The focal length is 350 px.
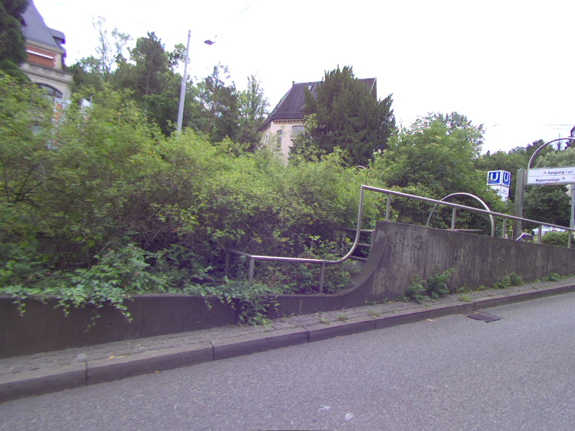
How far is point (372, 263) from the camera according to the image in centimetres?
549

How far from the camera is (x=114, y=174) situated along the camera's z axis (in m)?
5.25

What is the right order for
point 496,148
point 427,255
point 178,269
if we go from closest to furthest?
point 178,269 < point 427,255 < point 496,148

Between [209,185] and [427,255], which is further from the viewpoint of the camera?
[427,255]

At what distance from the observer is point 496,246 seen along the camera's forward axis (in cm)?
717

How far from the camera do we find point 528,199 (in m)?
56.4

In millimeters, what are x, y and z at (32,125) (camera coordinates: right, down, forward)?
(-3361, -1142, 4737)

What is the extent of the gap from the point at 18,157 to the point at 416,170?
32.0 ft

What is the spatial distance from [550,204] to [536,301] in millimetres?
65100

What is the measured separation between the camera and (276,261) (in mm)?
5537

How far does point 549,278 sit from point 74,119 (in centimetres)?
989

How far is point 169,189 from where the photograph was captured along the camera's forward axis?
5.64 metres

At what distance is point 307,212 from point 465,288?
3.39m

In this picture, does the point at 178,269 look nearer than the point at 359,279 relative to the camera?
No

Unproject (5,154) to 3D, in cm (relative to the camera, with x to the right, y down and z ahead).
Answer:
(-363, -76, 464)

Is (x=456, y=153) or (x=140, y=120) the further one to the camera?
(x=456, y=153)

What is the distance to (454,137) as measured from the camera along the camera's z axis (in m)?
10.6

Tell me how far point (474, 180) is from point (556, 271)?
10.6 feet

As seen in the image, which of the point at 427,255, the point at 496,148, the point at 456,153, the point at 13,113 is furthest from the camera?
the point at 496,148

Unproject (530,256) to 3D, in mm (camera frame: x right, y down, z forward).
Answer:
(5584, 918, 8018)

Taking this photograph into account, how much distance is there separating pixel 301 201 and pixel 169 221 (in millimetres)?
2392

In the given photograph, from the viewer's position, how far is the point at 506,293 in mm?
6608

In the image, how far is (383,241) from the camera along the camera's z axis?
5.58 m
